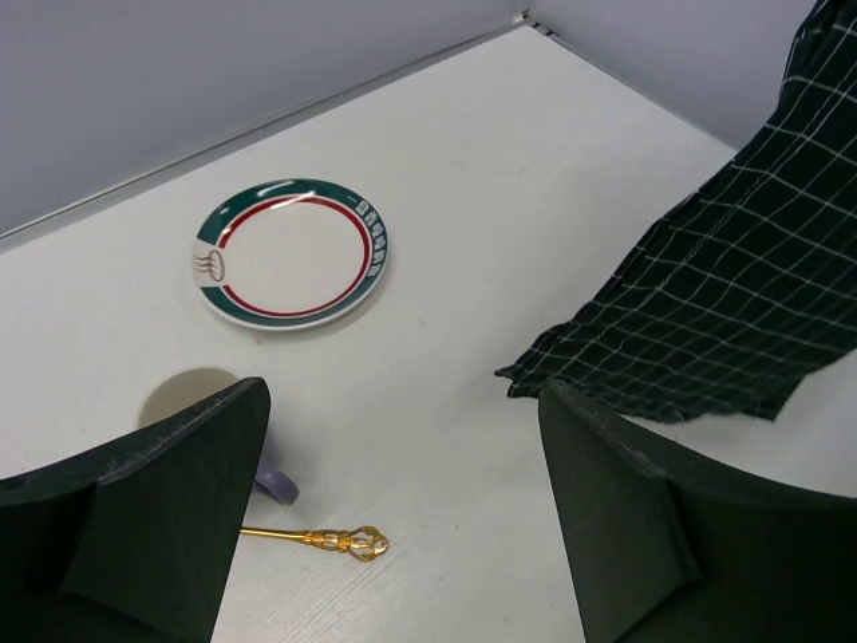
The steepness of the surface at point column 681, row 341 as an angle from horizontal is 82°.
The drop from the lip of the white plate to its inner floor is 1.7 centimeters.
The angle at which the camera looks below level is 57°.
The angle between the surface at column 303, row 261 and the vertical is 89°.
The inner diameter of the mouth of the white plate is 18.4 centimeters.
